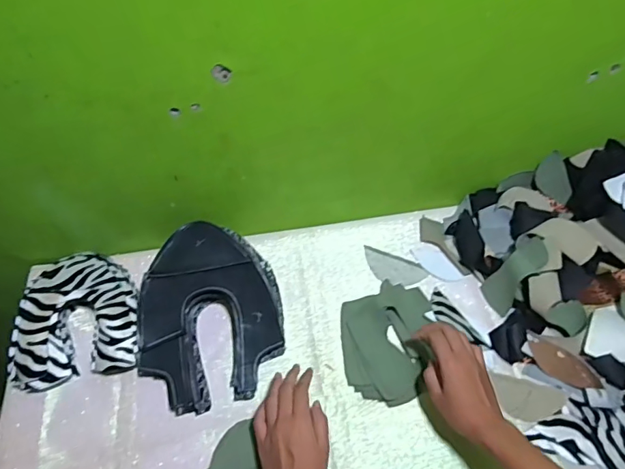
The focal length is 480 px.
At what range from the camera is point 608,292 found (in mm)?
687

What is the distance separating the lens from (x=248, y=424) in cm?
62.0

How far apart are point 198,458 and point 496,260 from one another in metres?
0.503

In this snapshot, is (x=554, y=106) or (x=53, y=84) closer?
(x=53, y=84)

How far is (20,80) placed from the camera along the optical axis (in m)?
0.478

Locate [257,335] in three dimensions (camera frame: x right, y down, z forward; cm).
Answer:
(-7.5, 13.6, 67.0)

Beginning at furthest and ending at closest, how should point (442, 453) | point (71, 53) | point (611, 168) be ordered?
1. point (611, 168)
2. point (442, 453)
3. point (71, 53)

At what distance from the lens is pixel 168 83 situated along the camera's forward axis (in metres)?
0.504

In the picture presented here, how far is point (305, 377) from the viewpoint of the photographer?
1.978 feet

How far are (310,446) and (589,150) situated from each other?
0.590m

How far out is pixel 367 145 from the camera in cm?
65.6

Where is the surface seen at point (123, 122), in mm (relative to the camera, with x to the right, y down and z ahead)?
(-219, -132, 548)

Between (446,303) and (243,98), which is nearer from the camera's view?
(243,98)

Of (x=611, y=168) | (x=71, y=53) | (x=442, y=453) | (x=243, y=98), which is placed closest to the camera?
(x=71, y=53)

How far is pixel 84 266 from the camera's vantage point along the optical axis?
69.2cm

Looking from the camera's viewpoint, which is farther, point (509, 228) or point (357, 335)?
point (509, 228)

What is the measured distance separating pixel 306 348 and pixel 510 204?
0.386 metres

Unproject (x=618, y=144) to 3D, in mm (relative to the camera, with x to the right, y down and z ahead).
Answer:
(471, -141, 715)

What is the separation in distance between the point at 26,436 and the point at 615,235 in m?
0.851

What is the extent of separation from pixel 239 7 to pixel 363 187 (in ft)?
1.161

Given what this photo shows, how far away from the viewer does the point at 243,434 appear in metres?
0.619

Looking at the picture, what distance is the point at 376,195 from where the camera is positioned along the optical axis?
2.444 ft

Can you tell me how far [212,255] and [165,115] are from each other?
21.2 cm
